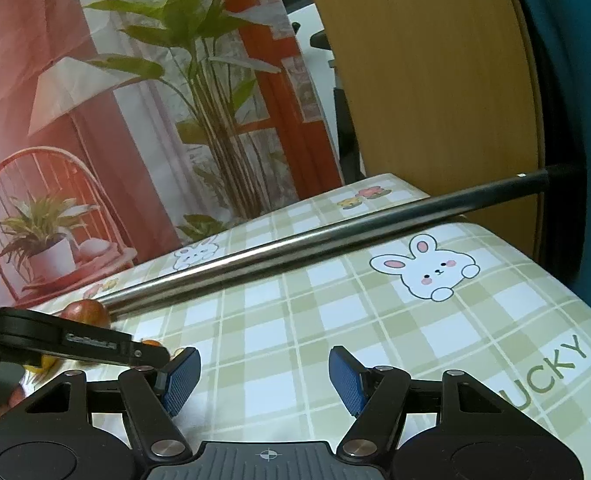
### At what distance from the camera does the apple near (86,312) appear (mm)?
Approx. 285mm.

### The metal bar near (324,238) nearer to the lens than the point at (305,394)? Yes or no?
No.

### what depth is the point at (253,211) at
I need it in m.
Approx. 0.711m.

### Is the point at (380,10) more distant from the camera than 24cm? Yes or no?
Yes.

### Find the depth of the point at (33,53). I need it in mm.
Approx. 448mm.

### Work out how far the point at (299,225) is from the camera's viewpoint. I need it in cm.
Approx. 42.6cm.

